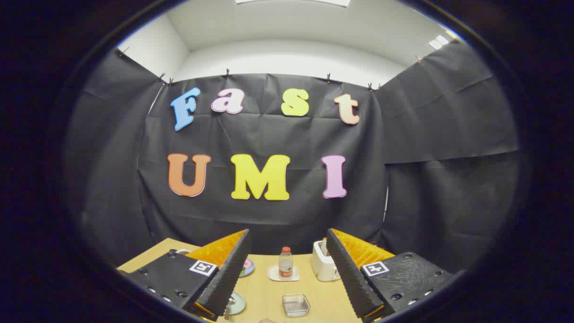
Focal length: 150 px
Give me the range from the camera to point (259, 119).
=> 943 millimetres
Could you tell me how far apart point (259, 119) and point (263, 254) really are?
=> 985 millimetres
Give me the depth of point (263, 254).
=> 784 millimetres
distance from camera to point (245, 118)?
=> 935 millimetres
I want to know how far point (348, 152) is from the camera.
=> 930 millimetres
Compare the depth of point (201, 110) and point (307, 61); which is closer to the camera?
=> point (201, 110)
